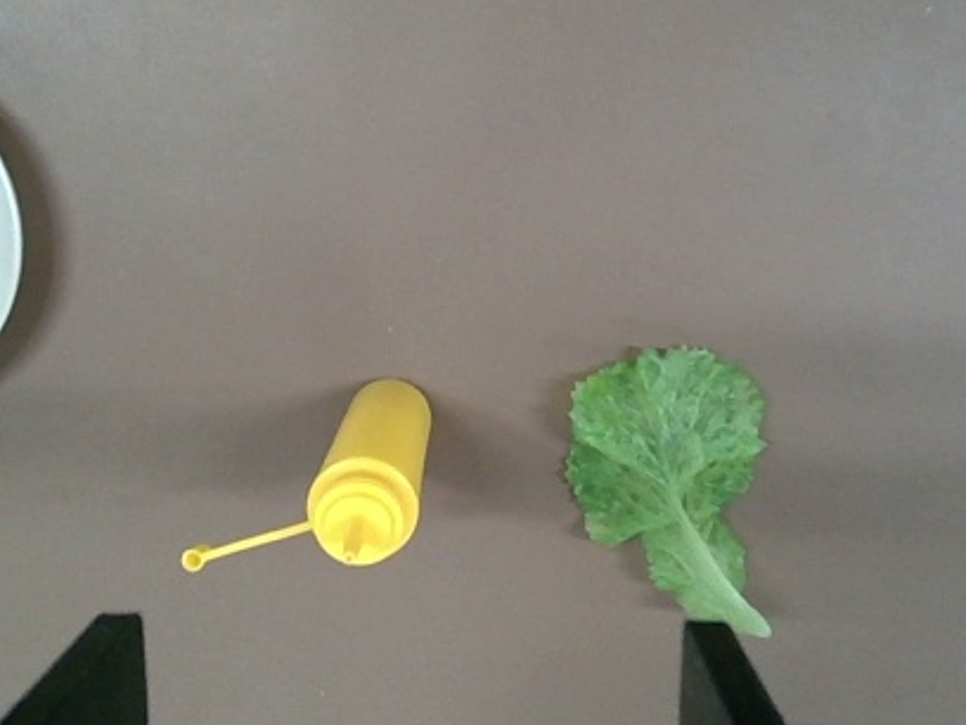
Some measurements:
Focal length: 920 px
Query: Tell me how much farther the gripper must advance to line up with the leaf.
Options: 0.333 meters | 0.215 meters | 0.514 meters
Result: 0.333 meters
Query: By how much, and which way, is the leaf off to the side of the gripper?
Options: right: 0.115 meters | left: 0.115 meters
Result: right: 0.115 meters
